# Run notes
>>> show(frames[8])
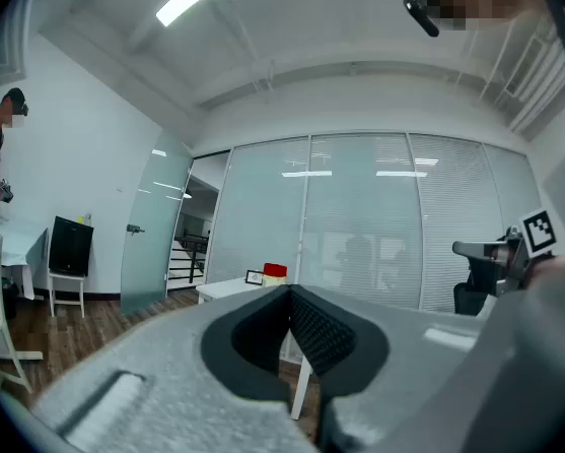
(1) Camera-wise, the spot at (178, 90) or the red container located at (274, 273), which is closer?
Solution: red container located at (274, 273)
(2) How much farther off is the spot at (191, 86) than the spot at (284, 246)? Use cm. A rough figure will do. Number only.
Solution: 27
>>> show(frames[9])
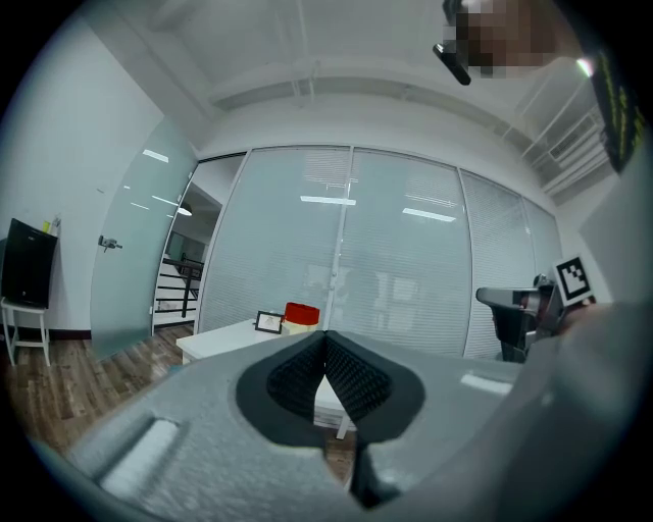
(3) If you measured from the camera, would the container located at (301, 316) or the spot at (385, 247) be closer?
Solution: container located at (301, 316)
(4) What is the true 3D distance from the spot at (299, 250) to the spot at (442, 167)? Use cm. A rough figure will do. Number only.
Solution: 158
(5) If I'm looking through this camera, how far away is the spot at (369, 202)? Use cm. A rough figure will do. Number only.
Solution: 114
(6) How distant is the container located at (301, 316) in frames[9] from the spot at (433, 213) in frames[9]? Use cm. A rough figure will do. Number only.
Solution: 125
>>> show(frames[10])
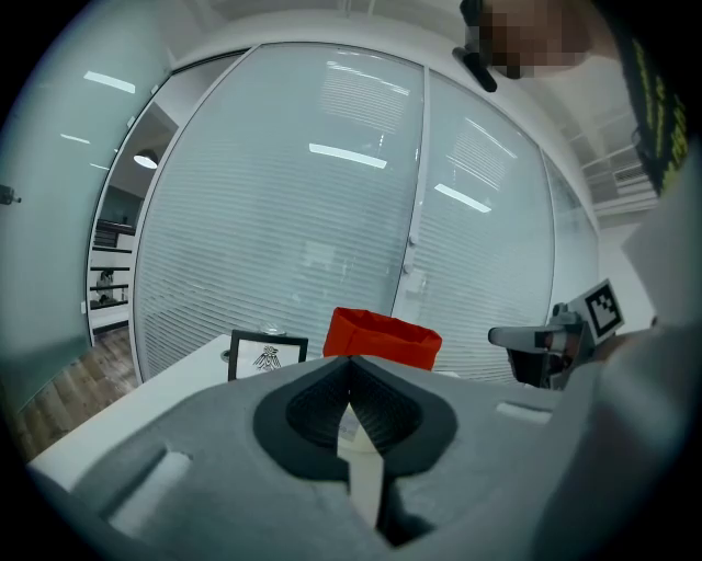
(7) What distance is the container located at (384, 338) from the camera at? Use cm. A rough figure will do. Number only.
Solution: 19
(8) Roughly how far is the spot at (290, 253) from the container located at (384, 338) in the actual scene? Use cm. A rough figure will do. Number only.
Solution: 41
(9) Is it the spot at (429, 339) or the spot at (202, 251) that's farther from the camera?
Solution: spot at (202, 251)
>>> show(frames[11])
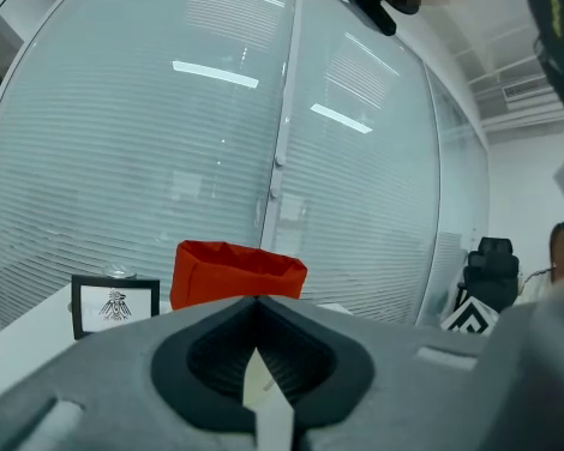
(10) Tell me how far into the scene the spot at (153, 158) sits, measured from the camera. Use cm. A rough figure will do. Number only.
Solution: 38
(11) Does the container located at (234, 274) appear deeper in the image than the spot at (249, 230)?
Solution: no
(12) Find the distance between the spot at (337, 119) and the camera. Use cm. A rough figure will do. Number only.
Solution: 60
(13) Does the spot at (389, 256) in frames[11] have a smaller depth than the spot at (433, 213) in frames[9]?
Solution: yes
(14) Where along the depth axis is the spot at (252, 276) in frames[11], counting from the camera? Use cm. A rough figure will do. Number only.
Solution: 17
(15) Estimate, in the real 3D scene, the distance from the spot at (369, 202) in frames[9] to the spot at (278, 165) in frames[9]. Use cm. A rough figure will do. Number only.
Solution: 92
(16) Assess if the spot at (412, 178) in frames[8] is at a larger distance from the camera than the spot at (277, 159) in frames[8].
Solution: no
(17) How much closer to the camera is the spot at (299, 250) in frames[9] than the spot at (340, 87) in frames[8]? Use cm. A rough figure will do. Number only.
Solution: 40
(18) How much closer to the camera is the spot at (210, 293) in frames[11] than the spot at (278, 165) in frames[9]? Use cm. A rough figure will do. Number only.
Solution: 112
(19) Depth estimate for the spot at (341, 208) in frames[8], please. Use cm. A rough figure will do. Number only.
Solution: 134
